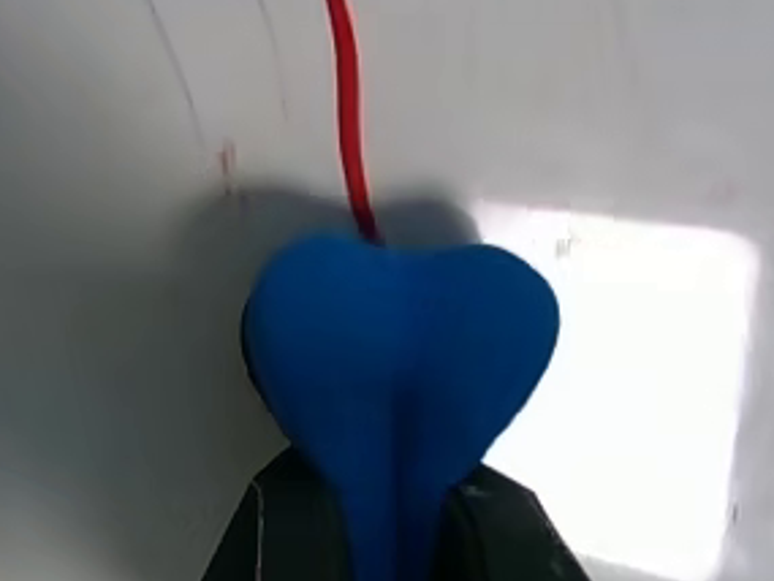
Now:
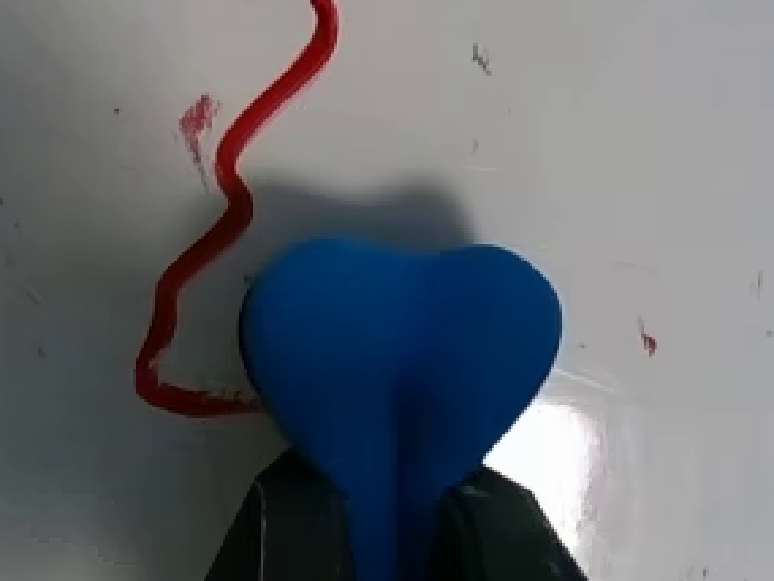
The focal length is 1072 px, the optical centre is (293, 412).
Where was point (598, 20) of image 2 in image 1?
out of view
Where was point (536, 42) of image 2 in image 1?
out of view
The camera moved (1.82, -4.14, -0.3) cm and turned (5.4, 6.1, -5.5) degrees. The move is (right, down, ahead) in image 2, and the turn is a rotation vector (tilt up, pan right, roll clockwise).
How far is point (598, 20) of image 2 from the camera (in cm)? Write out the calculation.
Match in image 1: out of view, so can't triangulate
Estimated depth ~ 11.8 cm
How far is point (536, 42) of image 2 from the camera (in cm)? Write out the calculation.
Match in image 1: out of view, so can't triangulate
Estimated depth ~ 11.7 cm
